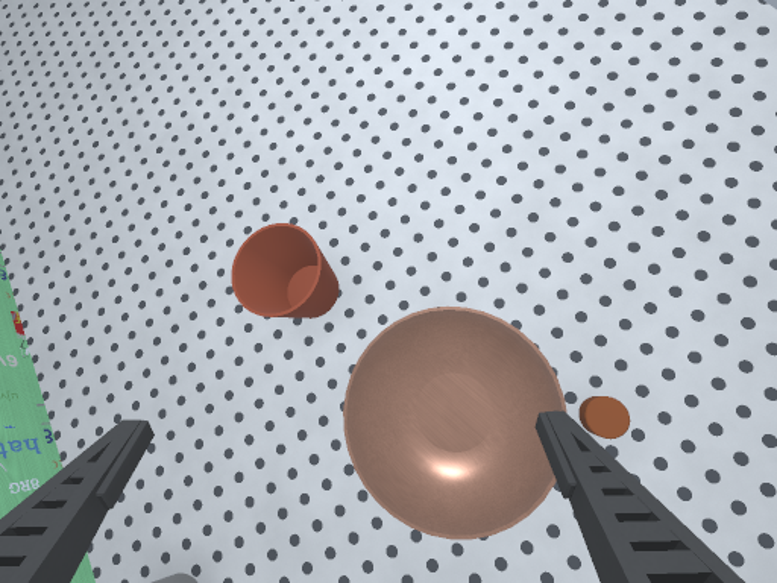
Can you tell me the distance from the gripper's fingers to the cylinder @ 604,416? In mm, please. around 319mm
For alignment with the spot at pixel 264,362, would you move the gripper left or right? left
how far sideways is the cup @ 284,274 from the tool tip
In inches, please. left 3.9in
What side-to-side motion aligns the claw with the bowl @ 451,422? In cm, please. right 7.4cm
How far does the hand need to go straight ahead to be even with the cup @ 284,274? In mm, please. around 327mm
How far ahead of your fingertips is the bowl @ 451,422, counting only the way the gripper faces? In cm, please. around 19.5cm
